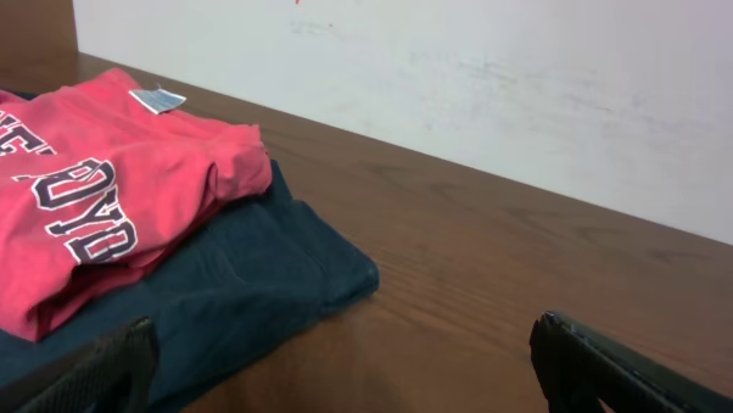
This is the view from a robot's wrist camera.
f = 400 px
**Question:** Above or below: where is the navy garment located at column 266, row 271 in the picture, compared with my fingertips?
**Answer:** Above

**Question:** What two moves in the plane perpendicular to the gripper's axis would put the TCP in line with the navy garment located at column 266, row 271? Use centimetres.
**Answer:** Left: 5.3 cm, then down: 9.0 cm

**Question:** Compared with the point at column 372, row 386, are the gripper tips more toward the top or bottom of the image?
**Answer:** Top

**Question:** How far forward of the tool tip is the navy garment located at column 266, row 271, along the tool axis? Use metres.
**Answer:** Roughly 0.143 m

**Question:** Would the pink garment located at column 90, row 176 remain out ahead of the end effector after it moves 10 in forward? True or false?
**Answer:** False

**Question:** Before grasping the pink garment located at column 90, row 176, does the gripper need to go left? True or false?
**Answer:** True

